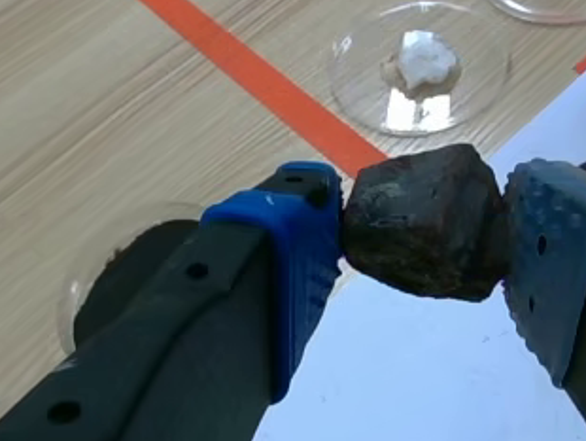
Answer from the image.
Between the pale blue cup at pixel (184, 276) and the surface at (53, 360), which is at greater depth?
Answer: I can't tell, because I don't see any pale blue cup.
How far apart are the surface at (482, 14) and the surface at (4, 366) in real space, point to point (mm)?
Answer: About 286 mm.
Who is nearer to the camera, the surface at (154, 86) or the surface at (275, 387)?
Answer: The surface at (275, 387).
